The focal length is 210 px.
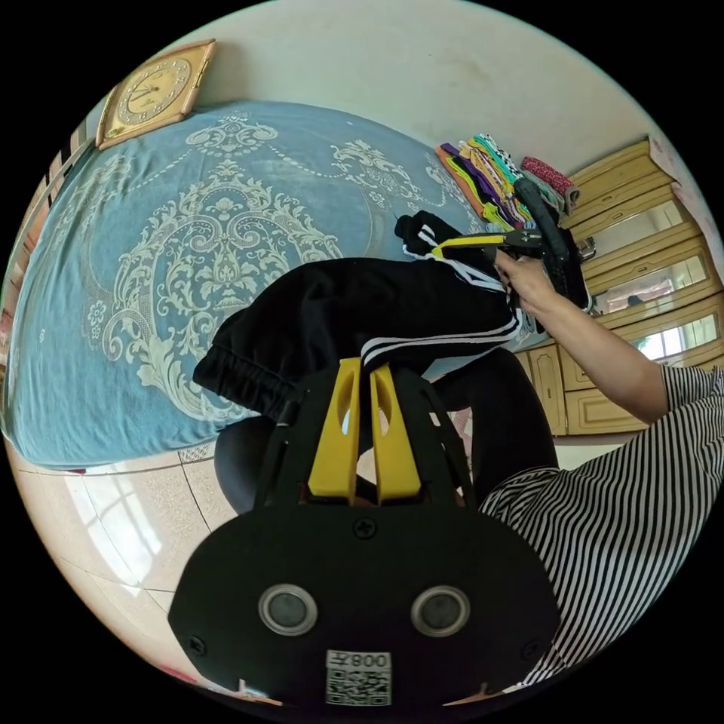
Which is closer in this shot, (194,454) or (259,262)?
(259,262)

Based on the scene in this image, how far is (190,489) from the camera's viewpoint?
542mm

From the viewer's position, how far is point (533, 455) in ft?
1.069

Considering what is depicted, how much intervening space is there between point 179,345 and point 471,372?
61.1 cm

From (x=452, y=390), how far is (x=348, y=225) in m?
0.499

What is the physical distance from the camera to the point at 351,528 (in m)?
0.047

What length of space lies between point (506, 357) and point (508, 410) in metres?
0.146

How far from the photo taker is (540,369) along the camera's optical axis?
4.544 ft

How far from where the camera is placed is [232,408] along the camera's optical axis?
0.219 m

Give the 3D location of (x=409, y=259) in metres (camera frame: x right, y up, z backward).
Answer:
(0.092, 0.217, -0.392)

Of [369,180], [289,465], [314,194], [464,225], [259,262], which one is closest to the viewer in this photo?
[289,465]

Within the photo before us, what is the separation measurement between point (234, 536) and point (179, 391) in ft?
0.769

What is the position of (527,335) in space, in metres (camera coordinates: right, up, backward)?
(0.578, 0.108, -0.611)

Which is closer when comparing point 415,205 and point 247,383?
point 247,383

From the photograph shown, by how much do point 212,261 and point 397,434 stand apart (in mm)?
326

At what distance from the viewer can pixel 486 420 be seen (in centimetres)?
44.7

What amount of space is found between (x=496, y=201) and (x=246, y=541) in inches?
39.70

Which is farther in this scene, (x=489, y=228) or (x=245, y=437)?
(x=489, y=228)

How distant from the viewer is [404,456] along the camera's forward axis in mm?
71

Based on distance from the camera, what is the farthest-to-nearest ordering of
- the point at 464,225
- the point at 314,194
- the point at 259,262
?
1. the point at 464,225
2. the point at 314,194
3. the point at 259,262

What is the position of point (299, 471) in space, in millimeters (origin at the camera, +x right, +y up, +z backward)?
(-22, -35, -65)

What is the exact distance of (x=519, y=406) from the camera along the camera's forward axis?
406 mm

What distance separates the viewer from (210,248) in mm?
233
